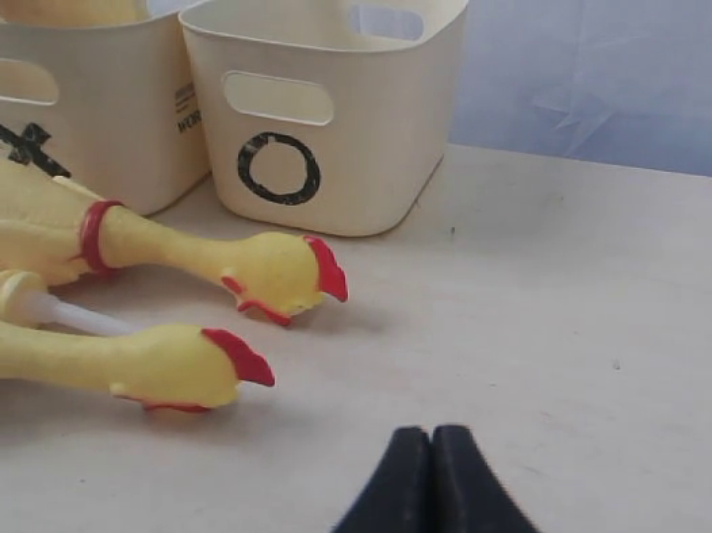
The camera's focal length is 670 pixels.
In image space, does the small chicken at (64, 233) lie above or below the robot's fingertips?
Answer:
above
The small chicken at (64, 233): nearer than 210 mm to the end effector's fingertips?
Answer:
no
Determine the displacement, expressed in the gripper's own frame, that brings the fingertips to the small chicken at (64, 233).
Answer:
left by 222 mm, then down by 36 mm, then forward by 302 mm
